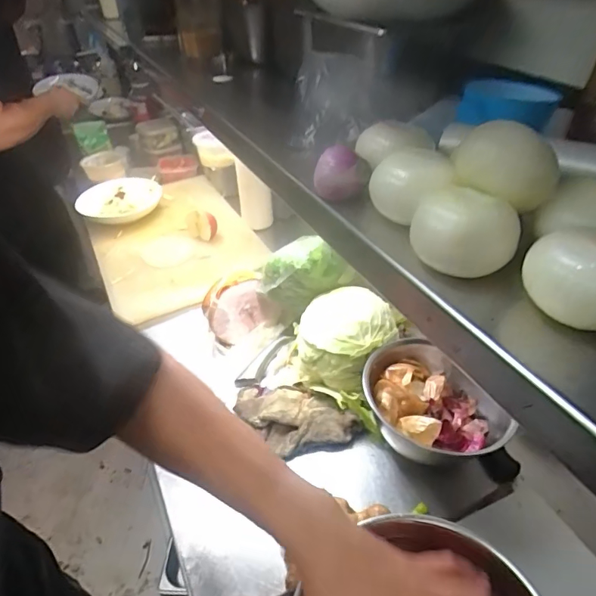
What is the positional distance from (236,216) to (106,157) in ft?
1.67

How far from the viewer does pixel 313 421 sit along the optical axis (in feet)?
2.14

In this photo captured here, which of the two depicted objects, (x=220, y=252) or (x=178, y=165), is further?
(x=178, y=165)

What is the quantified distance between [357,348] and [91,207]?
86.2cm

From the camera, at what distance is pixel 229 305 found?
0.81 metres

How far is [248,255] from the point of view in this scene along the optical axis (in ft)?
3.50

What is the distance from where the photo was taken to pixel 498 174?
0.29m

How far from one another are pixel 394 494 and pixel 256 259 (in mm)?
594

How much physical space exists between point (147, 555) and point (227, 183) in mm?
1209

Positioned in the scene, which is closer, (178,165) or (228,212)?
(228,212)

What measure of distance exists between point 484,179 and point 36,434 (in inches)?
14.71

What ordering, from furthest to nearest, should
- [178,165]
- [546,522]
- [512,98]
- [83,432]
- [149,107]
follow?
[149,107] → [178,165] → [546,522] → [512,98] → [83,432]

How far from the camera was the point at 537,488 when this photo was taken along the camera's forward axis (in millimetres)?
602

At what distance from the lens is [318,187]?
38.1cm

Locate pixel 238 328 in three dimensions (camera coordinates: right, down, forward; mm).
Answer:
(-108, 56, 825)

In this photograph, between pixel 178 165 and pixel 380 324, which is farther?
pixel 178 165

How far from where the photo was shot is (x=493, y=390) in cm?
24.7

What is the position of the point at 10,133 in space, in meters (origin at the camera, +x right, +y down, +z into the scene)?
(-0.826, -0.473, 1.314)

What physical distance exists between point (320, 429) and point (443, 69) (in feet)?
1.73

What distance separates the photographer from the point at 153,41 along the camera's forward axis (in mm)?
1030

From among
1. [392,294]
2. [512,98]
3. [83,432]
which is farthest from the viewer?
[512,98]

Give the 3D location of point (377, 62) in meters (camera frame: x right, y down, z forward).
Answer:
(0.093, -0.277, 0.542)

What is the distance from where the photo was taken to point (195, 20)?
0.88m
